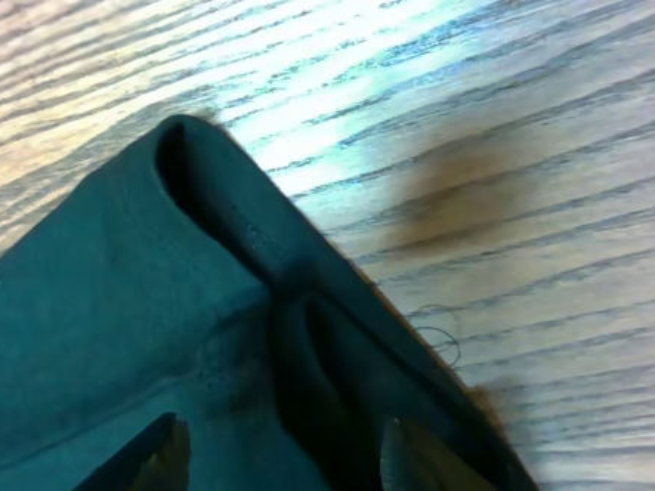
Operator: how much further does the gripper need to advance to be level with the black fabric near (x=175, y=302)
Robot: Roughly 54 millimetres.
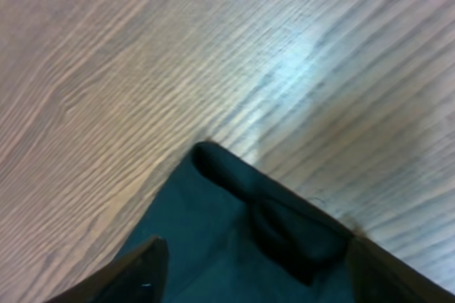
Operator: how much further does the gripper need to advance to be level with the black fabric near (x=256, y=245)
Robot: Roughly 83 millimetres.
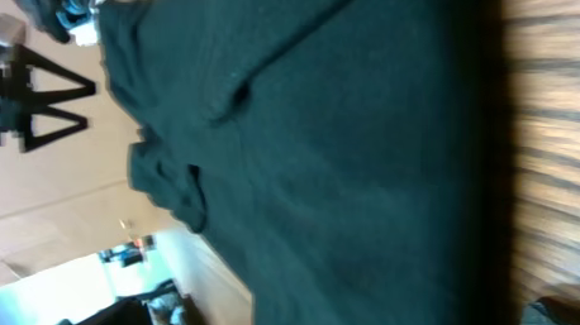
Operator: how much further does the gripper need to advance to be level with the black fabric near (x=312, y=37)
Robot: Roughly 38 millimetres.
